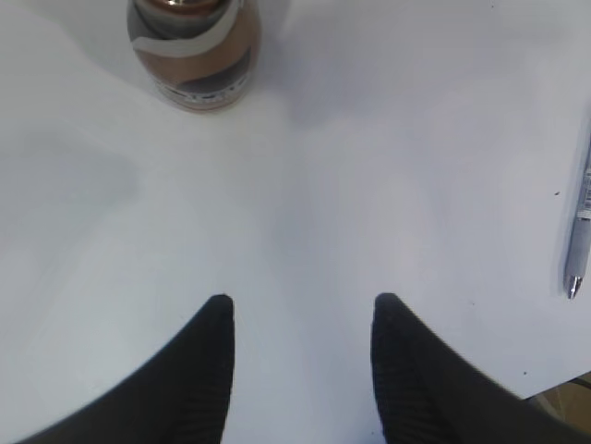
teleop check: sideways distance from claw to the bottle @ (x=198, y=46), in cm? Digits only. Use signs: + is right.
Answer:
-3.9
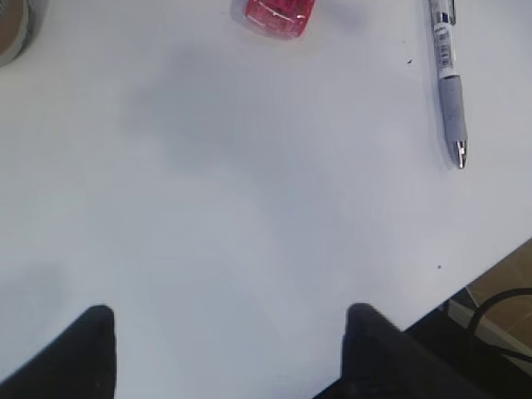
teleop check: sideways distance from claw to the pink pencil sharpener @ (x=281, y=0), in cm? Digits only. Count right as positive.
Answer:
3.1
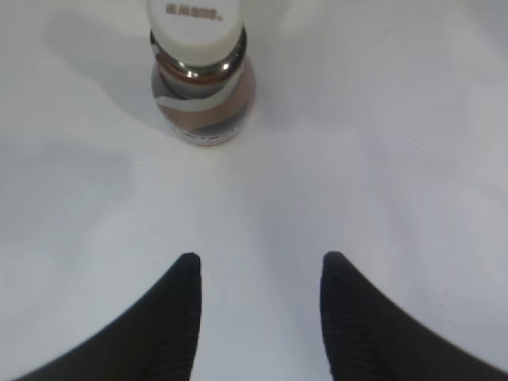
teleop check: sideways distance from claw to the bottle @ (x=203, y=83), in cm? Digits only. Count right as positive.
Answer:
-2.4
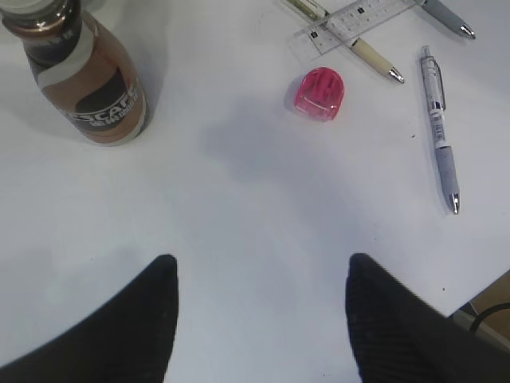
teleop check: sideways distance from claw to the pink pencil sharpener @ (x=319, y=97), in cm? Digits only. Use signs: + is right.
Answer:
4.9
